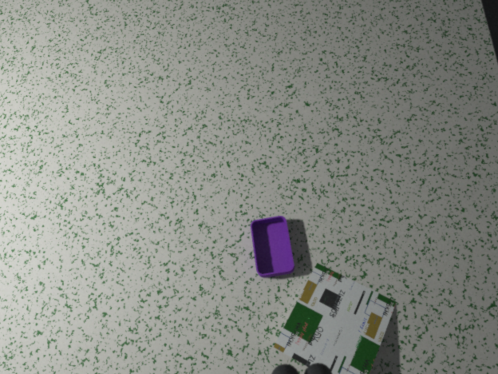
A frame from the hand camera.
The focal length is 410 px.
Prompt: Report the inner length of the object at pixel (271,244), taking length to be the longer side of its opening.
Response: 2.4 inches.

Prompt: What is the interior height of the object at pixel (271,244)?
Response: 0.5 inches.

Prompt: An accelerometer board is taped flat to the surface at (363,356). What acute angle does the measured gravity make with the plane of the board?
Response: 75°.

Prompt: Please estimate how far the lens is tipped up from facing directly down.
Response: 24°.

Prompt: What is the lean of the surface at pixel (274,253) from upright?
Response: 90°.

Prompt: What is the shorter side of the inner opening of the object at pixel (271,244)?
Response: 1.5 inches.

